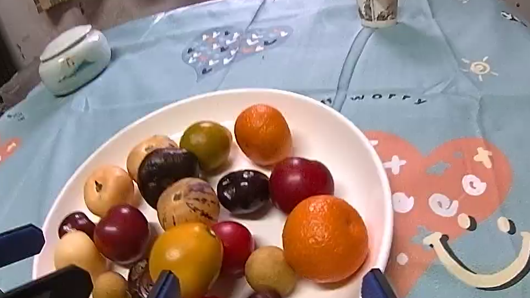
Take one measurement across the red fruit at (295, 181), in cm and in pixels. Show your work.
Real size ≈ 3.7 cm
Edge pixels: (270, 193), (327, 168)
Apparent size = √((327 - 270)² + (193 - 168)²) = 62 px
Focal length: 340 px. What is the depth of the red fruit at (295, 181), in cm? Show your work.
Distance from the camera = focal length × real size / apparent size = 340 × 3.7 / 62 = 20.3 cm
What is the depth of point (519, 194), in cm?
19.1
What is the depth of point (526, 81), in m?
0.25
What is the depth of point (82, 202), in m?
0.26
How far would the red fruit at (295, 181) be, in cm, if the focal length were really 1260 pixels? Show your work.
Distance from the camera = focal length × real size / apparent size = 1260 × 3.7 / 62 = 75.2 cm
